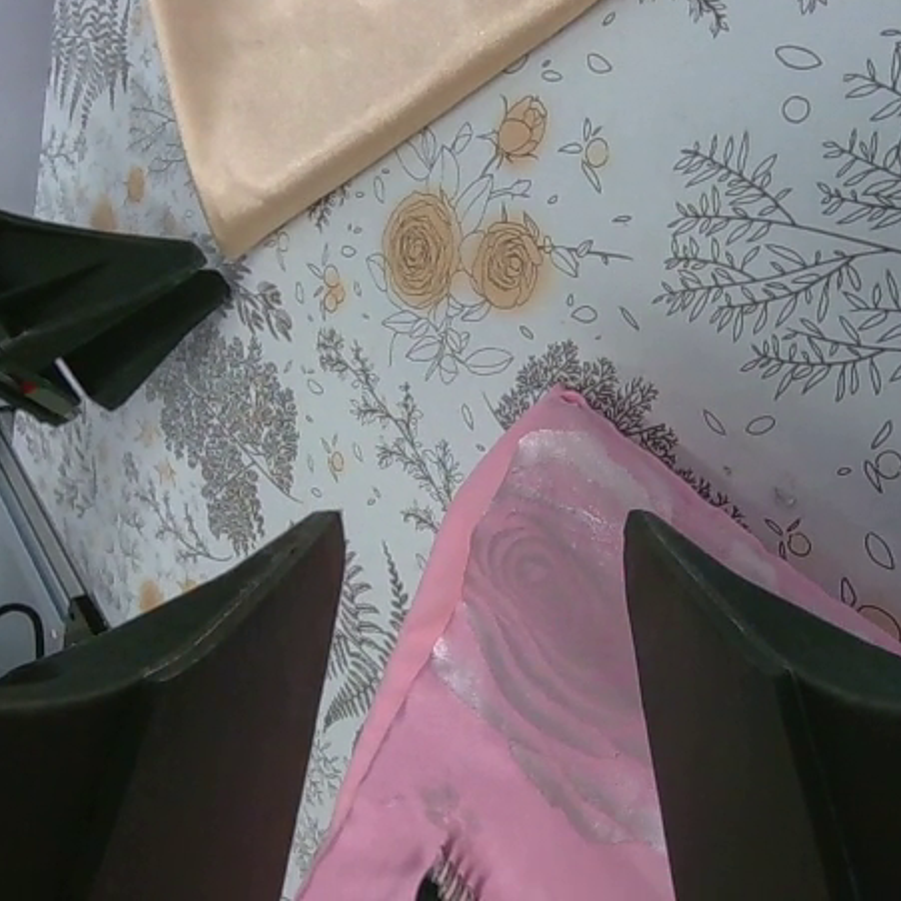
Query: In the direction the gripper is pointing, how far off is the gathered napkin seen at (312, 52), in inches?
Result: approx. 8.3 in
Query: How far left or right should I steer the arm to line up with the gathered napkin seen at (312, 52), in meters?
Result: left by 0.065 m
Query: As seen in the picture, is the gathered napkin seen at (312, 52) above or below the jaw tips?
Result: above
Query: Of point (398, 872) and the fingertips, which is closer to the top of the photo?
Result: the fingertips
